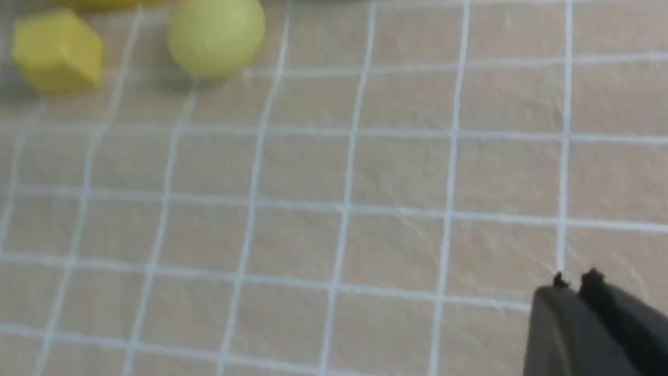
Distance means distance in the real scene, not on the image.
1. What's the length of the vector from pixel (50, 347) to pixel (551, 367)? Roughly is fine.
0.34 m
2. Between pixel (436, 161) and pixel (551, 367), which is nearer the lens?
pixel (551, 367)
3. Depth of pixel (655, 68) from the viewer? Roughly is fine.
0.33 m
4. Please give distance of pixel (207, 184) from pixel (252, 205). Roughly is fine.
0.03 m
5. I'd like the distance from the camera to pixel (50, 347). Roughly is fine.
0.37 m
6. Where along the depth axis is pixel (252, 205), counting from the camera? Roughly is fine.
0.36 m
